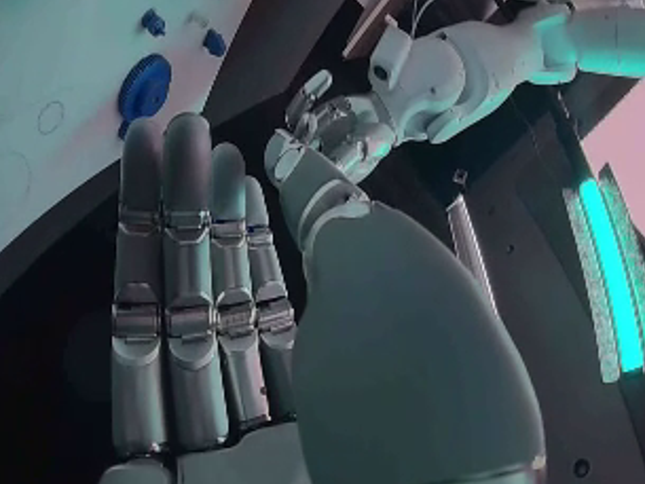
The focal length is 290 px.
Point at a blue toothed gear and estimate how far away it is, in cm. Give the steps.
Pixel: (144, 89)
Edges: (129, 122), (162, 56)
Size in pixels = sqrt((162 - 129)^2 + (122 - 56)^2) = 74 px
Real size: about 6.1 cm
Depth = focal length * real size / size in pixels = 290 * 6.1 / 74 = 23.9 cm
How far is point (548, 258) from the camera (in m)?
1.528
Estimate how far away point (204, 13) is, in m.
0.240
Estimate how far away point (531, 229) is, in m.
1.743
